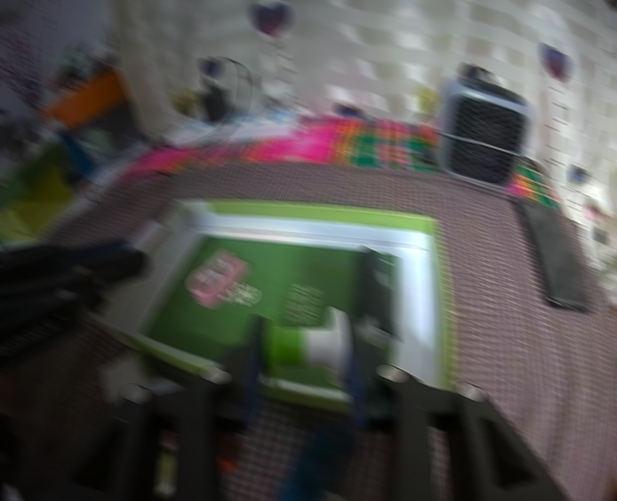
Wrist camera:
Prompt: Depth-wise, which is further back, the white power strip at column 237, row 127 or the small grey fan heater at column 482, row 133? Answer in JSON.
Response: {"answer": "white power strip"}

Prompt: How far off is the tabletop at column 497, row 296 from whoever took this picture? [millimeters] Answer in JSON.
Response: {"answer_mm": 179}

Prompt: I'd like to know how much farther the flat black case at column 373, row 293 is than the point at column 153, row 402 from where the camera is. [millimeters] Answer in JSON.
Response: {"answer_mm": 101}

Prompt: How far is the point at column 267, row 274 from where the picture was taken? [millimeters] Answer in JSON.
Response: {"answer_mm": 212}

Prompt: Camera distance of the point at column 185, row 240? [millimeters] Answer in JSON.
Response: {"answer_mm": 251}

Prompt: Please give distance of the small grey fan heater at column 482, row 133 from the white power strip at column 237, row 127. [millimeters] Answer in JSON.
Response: {"answer_mm": 366}

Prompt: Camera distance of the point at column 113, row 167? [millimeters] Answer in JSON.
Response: {"answer_mm": 451}

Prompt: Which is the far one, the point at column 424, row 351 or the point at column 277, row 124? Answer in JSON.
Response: {"answer": "point at column 277, row 124"}

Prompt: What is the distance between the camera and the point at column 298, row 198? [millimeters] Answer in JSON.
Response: {"answer_mm": 279}

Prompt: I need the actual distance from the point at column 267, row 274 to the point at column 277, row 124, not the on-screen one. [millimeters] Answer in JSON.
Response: {"answer_mm": 282}

